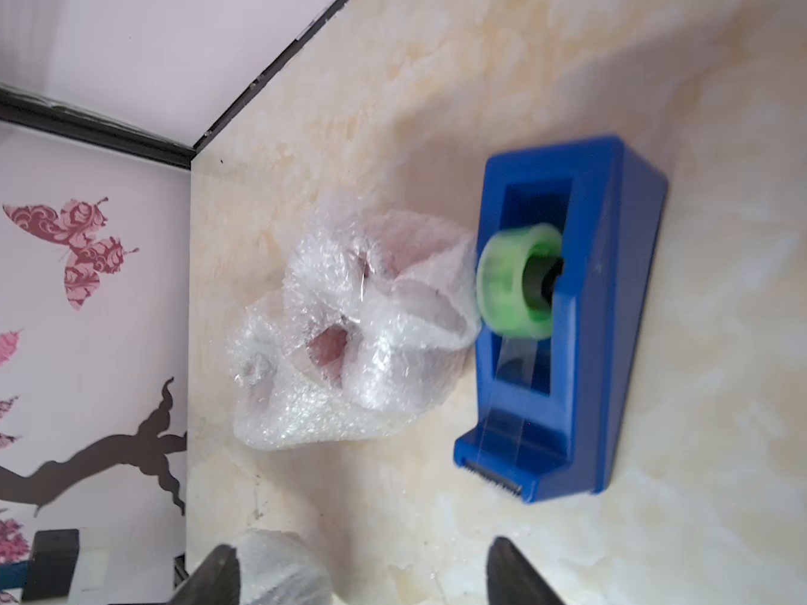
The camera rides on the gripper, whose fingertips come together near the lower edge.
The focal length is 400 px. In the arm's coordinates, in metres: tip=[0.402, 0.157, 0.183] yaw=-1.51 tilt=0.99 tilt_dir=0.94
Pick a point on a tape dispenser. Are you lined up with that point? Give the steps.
Tape dispenser: at (599, 314)
Going straight down, the gripper lands at: (626, 467)
Offset right in the picture: about 0.008 m (as if seen from straight overhead; perspective puts the point's pixel left of the landing spot)
Offset up in the picture: about 0.069 m
Picture right, in the arm's axes = (cos(yaw), sin(yaw)) = (cos(-1.51), sin(-1.51)) = (0.061, -0.998)
Picture up, in the arm's axes = (-sin(yaw), cos(yaw)) = (0.998, 0.061)
Move = offset right * picture right + offset up * picture up = 0.008 * (0.061, -0.998) + 0.069 * (0.998, 0.061) = (0.069, -0.004) m
Target = tip + move = (0.402, 0.157) + (0.069, -0.004) = (0.471, 0.153) m
Length of the move = sqrt(0.069^2 + (-0.004)^2) = 0.069 m
Lined up (within 0.02 m)? 0.069 >= 0.02, so no
